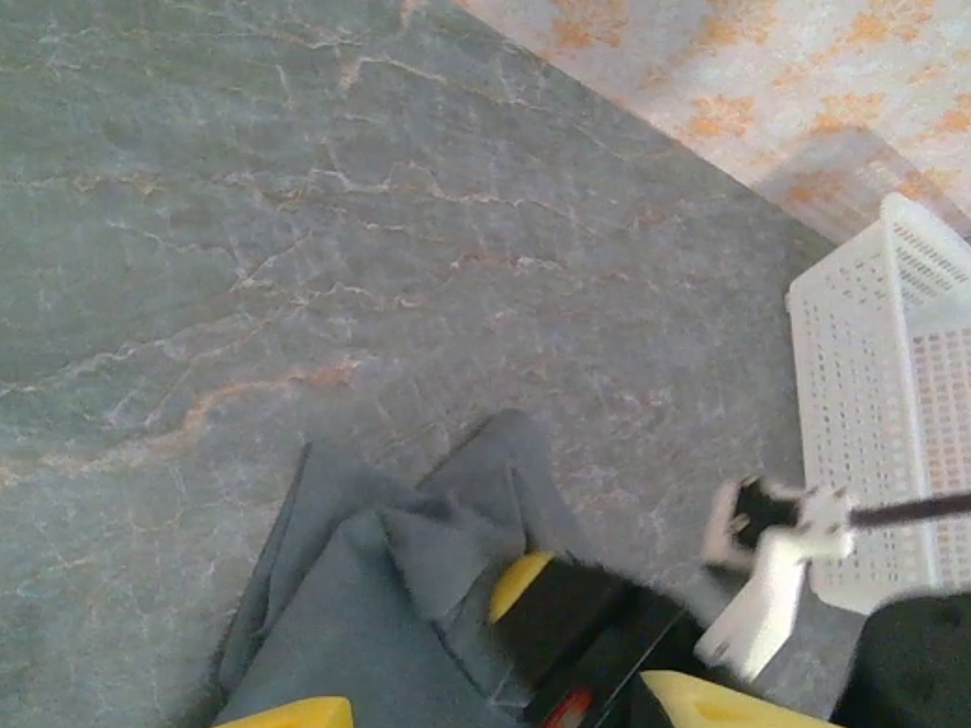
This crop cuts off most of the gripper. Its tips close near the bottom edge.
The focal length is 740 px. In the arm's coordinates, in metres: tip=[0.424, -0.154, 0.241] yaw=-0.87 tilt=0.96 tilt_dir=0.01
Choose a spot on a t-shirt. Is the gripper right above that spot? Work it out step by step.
T-shirt: at (389, 719)
Going straight down, the gripper lands at: (76, 651)
Offset right in the picture: about 0.127 m
Offset up in the picture: about -0.034 m
Picture right, in the arm's axes = (cos(yaw), sin(yaw)) = (cos(-0.87), sin(-0.87)) = (0.645, -0.764)
Picture up, in the arm's axes = (-sin(yaw), cos(yaw)) = (0.764, 0.645)
Move = offset right * picture right + offset up * picture up = 0.127 * (0.645, -0.764) + (-0.034) * (0.764, 0.645) = (0.056, -0.119) m
New position = tip + move = (0.424, -0.154) + (0.056, -0.119) = (0.480, -0.273) m
Length of the move = sqrt(0.056^2 + (-0.119)^2) = 0.132 m
Lined up (within 0.02 m)? 0.132 >= 0.02, so no
